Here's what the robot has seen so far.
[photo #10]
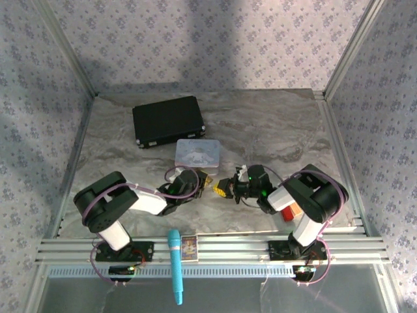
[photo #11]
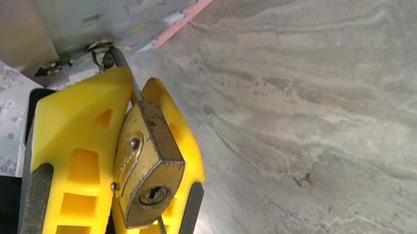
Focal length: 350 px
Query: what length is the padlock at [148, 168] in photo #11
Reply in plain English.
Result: Best guess, 1.4 inches.
